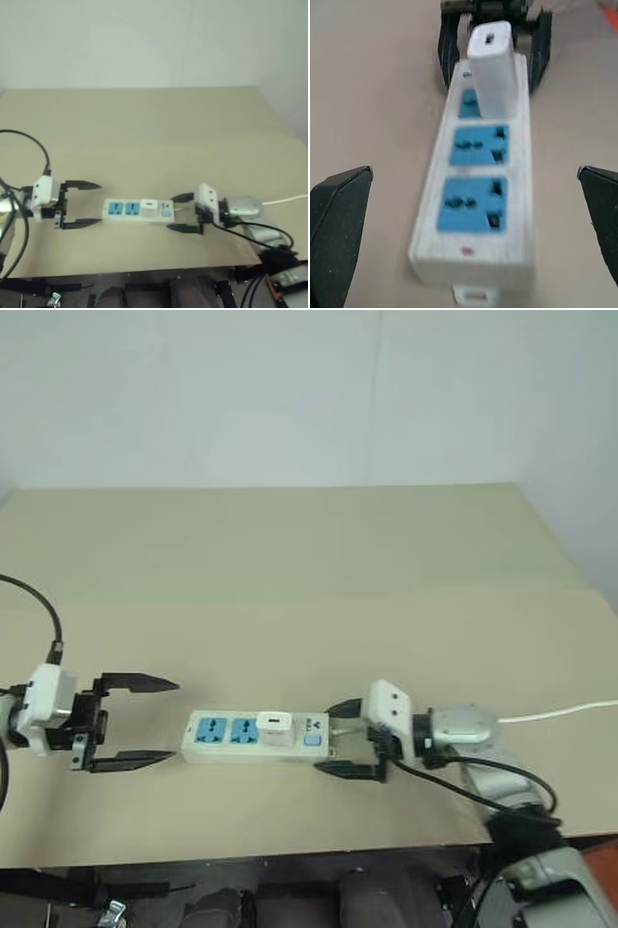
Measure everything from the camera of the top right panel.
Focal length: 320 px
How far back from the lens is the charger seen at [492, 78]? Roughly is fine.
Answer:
About 18 centimetres from the camera.
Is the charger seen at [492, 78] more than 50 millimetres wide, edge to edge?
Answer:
No.
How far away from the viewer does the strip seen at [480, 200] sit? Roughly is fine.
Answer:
Roughly 16 centimetres from the viewpoint.
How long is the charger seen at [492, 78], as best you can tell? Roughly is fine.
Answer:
It measures roughly 6 centimetres.
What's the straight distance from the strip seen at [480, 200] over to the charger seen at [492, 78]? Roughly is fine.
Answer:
Estimated: 7 centimetres.
